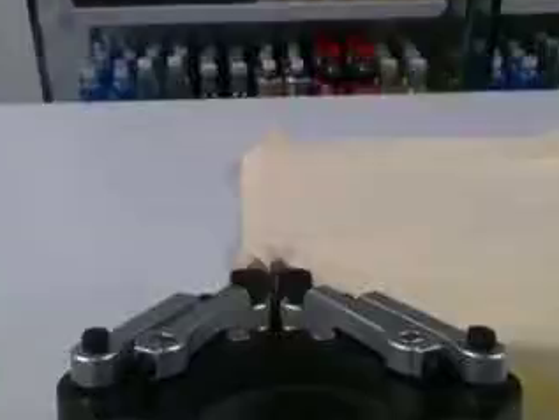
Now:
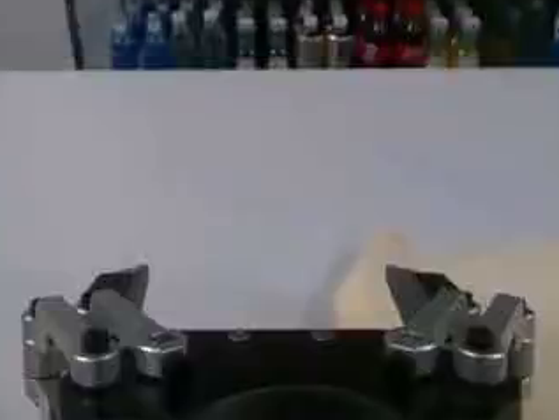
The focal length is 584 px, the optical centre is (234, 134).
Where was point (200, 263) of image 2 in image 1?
[142, 253]
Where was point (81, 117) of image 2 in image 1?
[45, 141]
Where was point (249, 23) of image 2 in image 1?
[211, 68]
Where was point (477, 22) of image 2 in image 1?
[423, 62]
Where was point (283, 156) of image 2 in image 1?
[221, 168]
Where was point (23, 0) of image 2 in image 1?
out of view
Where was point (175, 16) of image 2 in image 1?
[141, 62]
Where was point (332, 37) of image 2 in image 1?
[290, 80]
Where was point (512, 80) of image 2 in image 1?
[427, 103]
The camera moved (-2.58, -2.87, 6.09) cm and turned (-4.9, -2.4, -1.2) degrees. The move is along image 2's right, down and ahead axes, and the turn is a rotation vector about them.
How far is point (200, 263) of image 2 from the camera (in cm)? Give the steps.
Match in image 1: (142, 253)
Lens distortion: small
Corrected for the turn = (142, 253) rotated by (4.9, 2.4, 1.2) degrees = (166, 200)
Shift in y = 200 - 263 = -63 px
Pixels from centre = 200 - 134 = 66 px
Depth = (focal length × move down - pixels from centre × move ahead) / shift = (584 × (-2.87) - 66 × 6.09) / (-63) = (-1676.08 - 401.94) / (-63) = -2078.02 / (-63) = 33.0 cm
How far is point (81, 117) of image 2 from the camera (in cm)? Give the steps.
Match in image 1: (45, 141)
Lens distortion: small
Corrected for the turn = (45, 141) rotated by (4.9, 2.4, 1.2) degrees = (72, 88)
Shift in y = 88 - 117 = -29 px
Pixels from centre = 88 - 134 = -46 px
Depth = (focal length × move down - pixels from centre × move ahead) / shift = (584 × (-2.87) - (-46) × 6.09) / (-29) = (-1676.08 - (-280.14)) / (-29) = -1395.94 / (-29) = 48.1 cm
